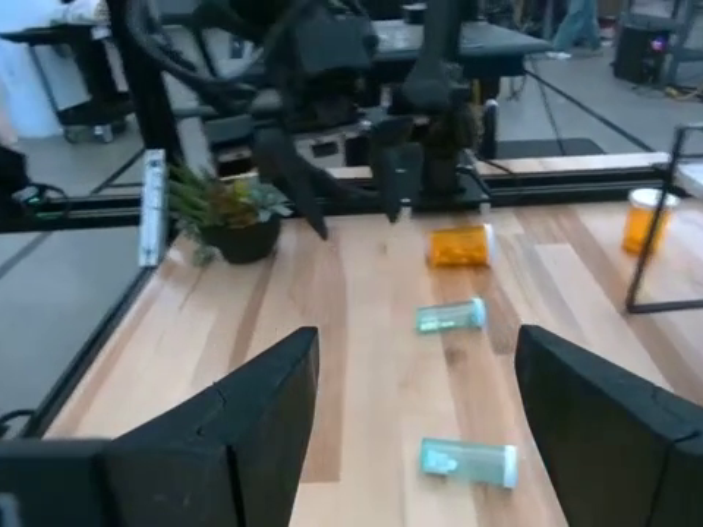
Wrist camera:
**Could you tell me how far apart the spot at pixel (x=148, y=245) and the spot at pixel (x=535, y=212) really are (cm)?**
50 cm.

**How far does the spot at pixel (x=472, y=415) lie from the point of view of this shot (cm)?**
36 cm.

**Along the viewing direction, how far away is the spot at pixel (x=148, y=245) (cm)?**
59 cm.

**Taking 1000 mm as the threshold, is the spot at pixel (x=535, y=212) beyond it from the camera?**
No.

